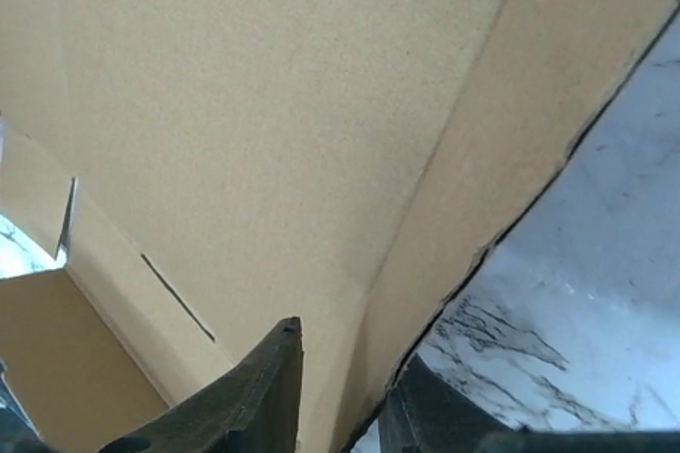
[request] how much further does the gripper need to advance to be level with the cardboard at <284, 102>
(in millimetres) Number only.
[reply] 74
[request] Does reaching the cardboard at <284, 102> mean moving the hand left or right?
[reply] left
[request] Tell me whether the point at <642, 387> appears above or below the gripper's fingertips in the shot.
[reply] below
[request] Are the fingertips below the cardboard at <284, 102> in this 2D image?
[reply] yes
